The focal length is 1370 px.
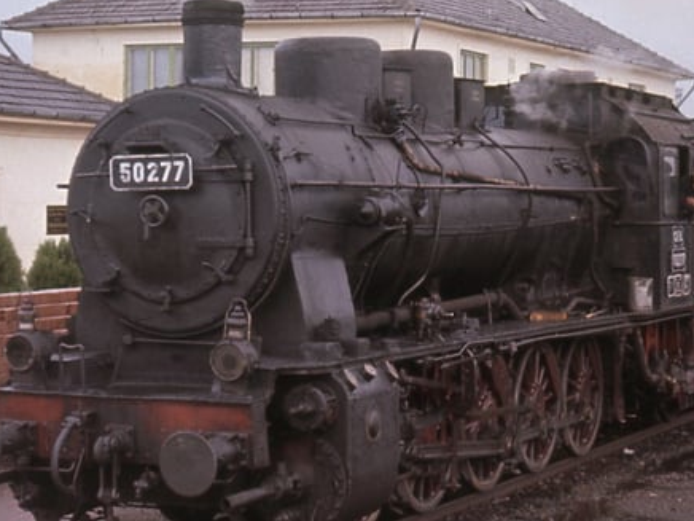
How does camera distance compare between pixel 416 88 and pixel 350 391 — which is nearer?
pixel 350 391

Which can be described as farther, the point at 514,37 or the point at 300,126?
the point at 514,37

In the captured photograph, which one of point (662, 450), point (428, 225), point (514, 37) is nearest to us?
point (428, 225)

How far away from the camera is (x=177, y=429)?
24.6 ft

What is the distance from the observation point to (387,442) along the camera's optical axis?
25.9 feet

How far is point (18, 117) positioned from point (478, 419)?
9595mm

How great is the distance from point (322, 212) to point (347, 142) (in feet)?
2.27

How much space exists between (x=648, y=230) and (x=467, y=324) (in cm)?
309

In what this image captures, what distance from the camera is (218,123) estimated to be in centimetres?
785

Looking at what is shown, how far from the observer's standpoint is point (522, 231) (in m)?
10.5

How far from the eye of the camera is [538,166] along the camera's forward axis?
35.9ft

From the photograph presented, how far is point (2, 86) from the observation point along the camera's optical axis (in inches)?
692

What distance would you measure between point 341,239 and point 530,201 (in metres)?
2.76

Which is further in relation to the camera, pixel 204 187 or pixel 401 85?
pixel 401 85

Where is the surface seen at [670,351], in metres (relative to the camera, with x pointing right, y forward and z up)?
(3.08, 12.88, -0.86)

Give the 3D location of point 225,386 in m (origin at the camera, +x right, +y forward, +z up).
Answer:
(-0.67, 7.51, -0.69)

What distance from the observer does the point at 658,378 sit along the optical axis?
12347mm

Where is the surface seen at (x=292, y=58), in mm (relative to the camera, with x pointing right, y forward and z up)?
(-360, 9003, 1329)

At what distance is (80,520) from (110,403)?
80 centimetres

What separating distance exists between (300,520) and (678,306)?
19.1ft

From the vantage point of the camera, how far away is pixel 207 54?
8.35 m

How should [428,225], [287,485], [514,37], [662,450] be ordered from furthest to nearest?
[514,37] > [662,450] > [428,225] > [287,485]

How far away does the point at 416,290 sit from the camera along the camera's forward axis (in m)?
9.43
